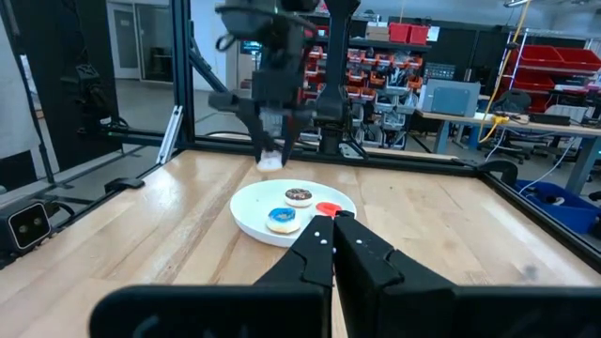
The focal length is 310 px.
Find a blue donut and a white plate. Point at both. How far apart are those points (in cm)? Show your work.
Blue donut: at (283, 215), depth ≈ 44.4 cm
White plate: at (259, 197), depth ≈ 51.4 cm
Difference across the image ≈ 4.8 cm
Depth difference = 51.4 - 44.4 = 7.0 cm
Distance = √(difference across the image² + depth difference²) = √(4.8² + 7.0²) = 8.5 cm
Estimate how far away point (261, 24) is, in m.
0.34
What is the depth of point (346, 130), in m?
0.75
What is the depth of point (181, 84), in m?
0.70
